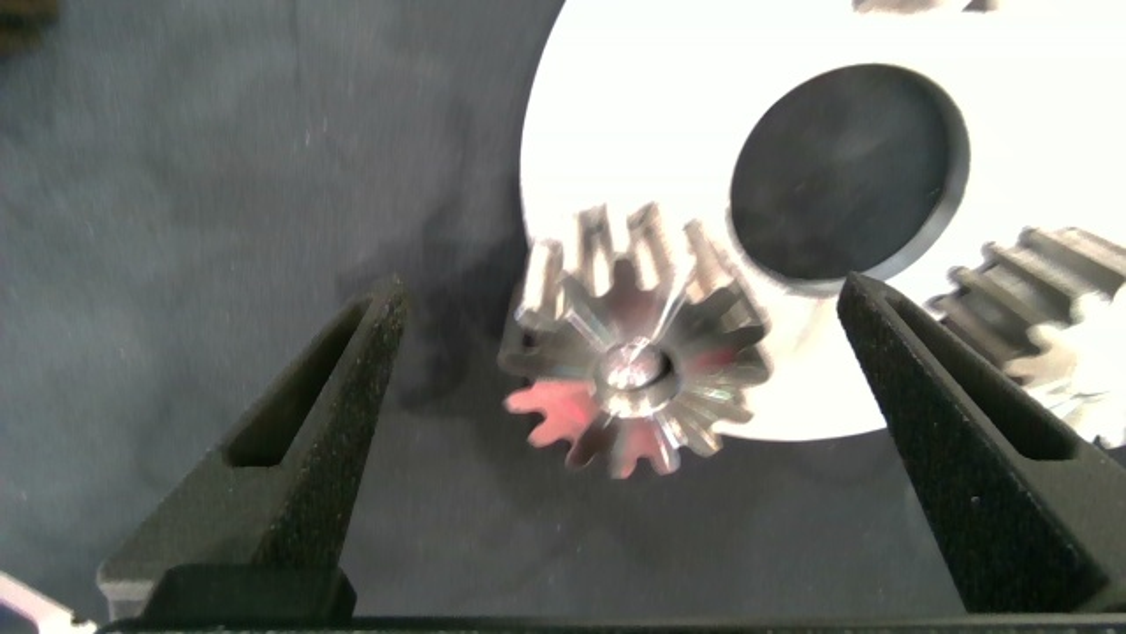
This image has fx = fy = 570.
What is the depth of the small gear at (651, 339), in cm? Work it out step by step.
Actual span ≈ 4.6 cm
Edge pixels: (501, 349), (764, 332)
Span in pixels = sqrt((764 - 501)^2 + (349 - 332)^2) = 264 px
Distance = focal length * actual span / span in pixels = 570 * 4.6 / 264 = 9.9 cm
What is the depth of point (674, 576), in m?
0.194
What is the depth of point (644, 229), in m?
0.109
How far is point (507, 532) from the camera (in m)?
0.184
